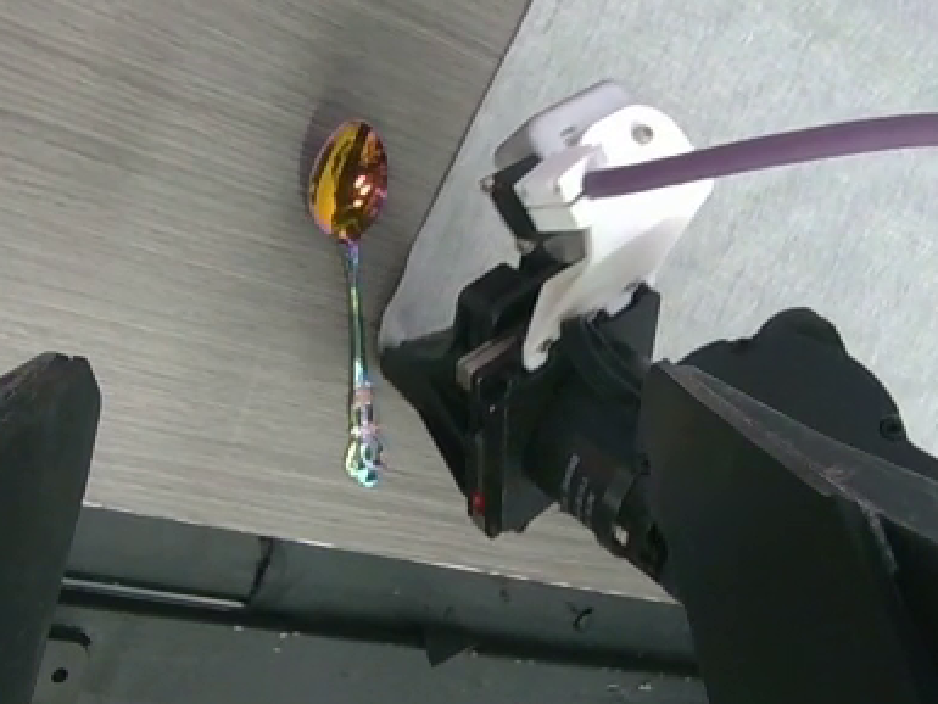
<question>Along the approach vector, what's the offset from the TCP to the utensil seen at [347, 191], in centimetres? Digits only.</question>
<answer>17.6</answer>
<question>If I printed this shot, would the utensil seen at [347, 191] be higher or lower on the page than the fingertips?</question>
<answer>higher</answer>
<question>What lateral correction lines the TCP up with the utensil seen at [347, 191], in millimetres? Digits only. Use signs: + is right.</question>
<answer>-12</answer>
